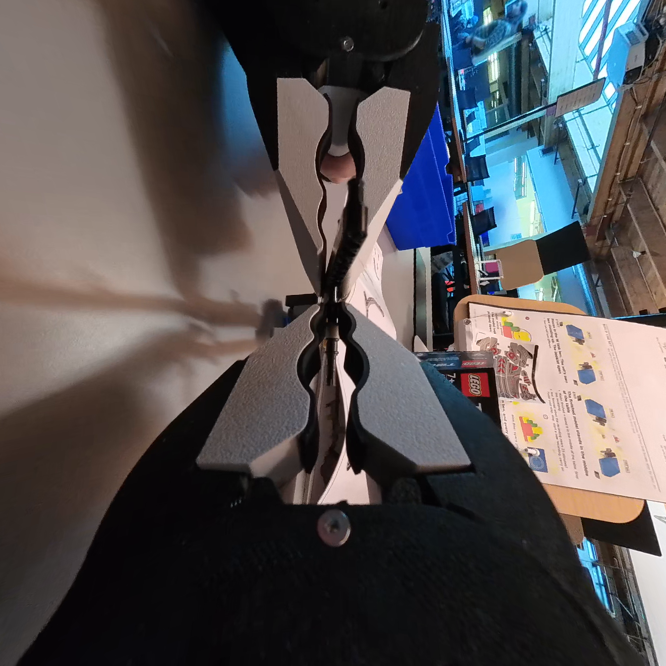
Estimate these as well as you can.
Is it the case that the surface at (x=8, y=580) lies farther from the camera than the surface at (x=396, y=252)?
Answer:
no
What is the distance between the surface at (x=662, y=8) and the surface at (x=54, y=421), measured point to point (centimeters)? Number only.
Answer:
663.0
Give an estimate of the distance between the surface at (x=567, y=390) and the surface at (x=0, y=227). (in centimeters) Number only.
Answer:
60.8
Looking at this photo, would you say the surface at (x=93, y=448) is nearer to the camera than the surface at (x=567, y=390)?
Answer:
yes
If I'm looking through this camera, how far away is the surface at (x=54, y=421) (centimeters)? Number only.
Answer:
10.6
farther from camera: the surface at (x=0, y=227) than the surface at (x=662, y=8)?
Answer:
no
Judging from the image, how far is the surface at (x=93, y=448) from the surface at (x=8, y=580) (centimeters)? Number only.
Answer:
4.2
